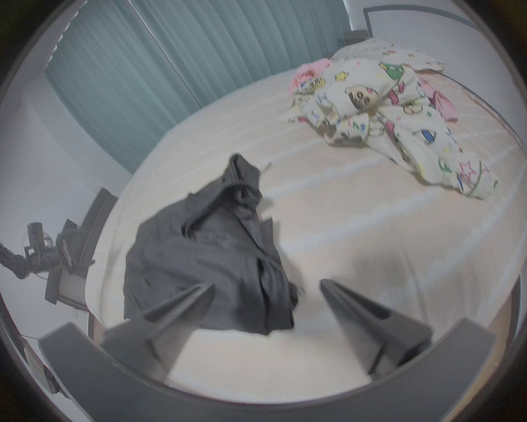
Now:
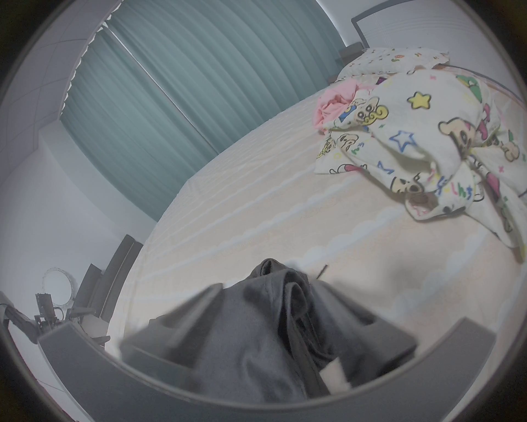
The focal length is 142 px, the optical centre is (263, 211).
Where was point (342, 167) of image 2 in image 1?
[296, 117]
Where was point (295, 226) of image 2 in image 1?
[257, 148]
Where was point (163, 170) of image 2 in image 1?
[144, 120]
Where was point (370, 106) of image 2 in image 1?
[316, 78]
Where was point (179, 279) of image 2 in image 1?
[166, 194]
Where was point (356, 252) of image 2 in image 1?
[289, 157]
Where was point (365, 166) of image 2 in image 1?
[306, 114]
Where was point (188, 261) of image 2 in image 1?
[175, 181]
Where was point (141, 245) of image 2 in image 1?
[116, 198]
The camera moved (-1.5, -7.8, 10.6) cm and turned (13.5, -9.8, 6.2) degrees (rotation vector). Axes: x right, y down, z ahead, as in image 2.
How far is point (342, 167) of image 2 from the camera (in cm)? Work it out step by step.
In image 1: (296, 117)
Lens distortion: too large to triangulate
Depth ≈ 18.7 cm
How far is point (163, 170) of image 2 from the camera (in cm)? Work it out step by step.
In image 1: (144, 120)
Lens distortion: too large to triangulate
Depth ≈ 151.1 cm
